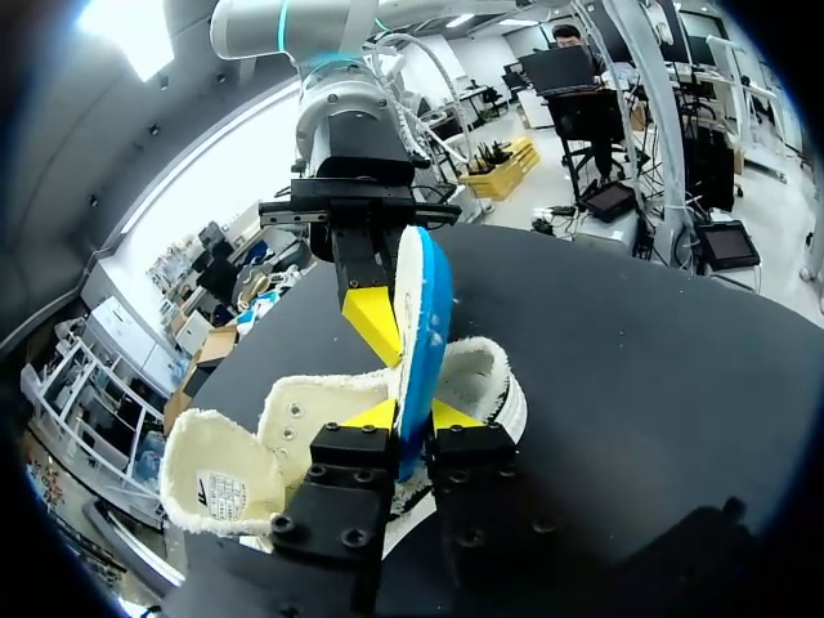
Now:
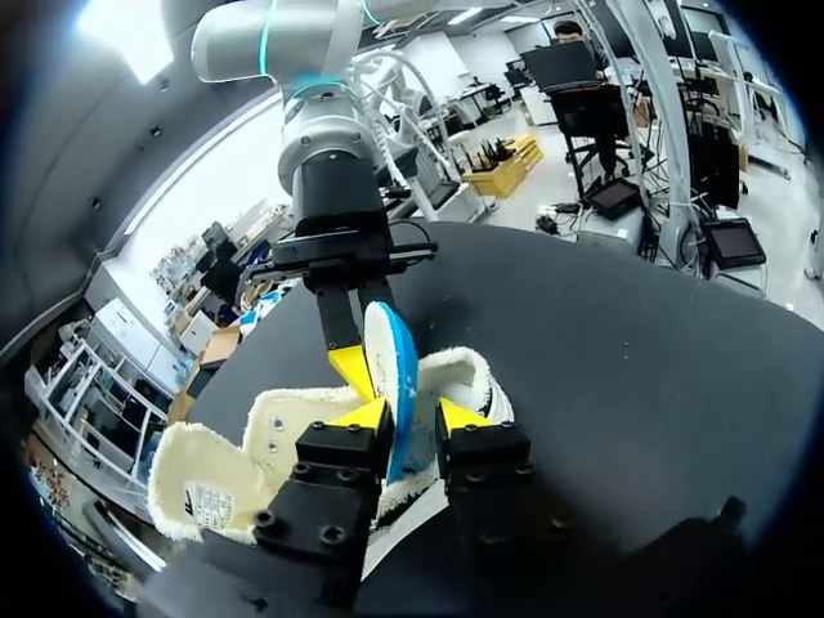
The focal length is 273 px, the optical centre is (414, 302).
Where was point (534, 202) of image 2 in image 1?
[530, 205]
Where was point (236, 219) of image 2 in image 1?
[232, 219]
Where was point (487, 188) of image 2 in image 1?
[483, 191]
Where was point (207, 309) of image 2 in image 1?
[203, 309]
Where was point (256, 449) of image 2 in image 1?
[272, 437]
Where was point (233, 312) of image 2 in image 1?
[229, 312]
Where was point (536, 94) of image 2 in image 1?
[533, 98]
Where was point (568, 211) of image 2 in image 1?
[564, 214]
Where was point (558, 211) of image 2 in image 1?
[553, 214]
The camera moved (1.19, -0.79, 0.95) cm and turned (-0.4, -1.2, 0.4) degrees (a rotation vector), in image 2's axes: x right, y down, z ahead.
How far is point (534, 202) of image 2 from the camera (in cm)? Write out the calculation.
Match in image 1: (530, 205)
Lens distortion: too large to triangulate
Depth by eye ≈ 176.3 cm
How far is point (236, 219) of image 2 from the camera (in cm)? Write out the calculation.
Match in image 1: (232, 219)
Lens distortion: too large to triangulate
Depth by eye ≈ 351.1 cm
